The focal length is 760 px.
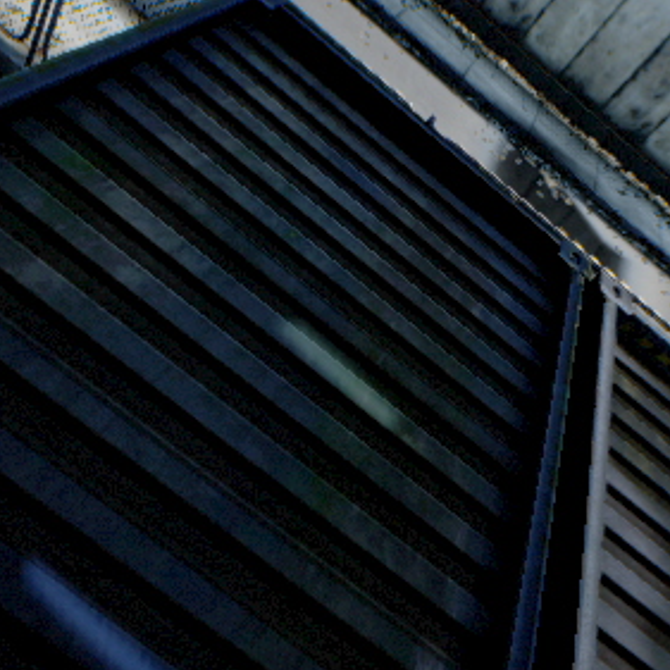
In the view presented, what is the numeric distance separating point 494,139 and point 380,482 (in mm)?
15315

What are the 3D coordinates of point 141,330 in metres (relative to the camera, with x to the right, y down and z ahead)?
(-0.64, -0.01, 2.48)

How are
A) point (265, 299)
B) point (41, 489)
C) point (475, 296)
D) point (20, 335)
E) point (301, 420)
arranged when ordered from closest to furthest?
1. point (41, 489)
2. point (20, 335)
3. point (301, 420)
4. point (265, 299)
5. point (475, 296)

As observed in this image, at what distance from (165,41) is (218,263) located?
1333 millimetres

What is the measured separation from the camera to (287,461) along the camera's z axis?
7.99 ft

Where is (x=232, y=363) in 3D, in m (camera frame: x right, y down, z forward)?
(-0.36, 0.10, 2.60)

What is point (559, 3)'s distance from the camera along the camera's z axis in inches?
767

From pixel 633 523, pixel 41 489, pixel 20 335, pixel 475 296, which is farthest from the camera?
pixel 475 296

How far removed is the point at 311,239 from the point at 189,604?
1.99 meters

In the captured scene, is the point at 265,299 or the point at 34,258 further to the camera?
the point at 265,299

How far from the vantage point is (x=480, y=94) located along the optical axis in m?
17.8

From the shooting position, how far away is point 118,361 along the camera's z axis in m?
2.29

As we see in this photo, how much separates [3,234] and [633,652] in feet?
8.74

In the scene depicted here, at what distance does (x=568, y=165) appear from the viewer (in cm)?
1813

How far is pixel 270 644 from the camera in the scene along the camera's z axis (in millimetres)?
1916

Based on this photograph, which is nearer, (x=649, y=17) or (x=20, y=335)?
(x=20, y=335)

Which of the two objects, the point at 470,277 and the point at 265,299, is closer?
the point at 265,299

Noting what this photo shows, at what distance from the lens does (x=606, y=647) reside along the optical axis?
2.81 m

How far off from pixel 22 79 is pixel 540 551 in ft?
8.09

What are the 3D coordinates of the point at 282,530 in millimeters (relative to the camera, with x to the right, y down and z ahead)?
(-159, 586, 2220)

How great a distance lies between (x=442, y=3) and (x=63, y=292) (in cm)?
1936

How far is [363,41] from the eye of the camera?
16207 mm

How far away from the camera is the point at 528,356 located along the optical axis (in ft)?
13.0
